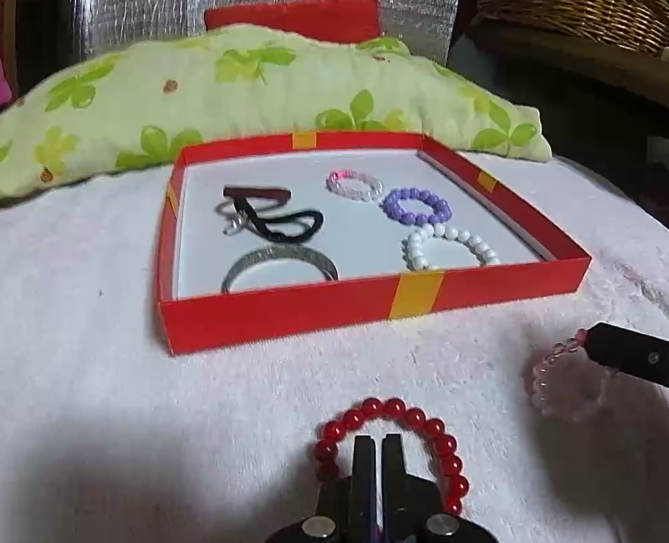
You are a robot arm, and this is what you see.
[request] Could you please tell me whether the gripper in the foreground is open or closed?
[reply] The gripper in the foreground looks nearly closed, with only a narrow gap between its jaws.
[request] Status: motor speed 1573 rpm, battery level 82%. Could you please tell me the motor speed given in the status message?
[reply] The motor speed is 1573 rpm.
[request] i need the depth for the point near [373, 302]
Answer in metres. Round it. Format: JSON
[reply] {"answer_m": 0.20}
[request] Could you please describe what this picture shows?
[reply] The picture shows a red-rimmed tray holding several bracelets on a pale cloth surface, with a red beaded bracelet and a pink beaded one outside the tray near black gripper parts, and a green patterned cushion behind.
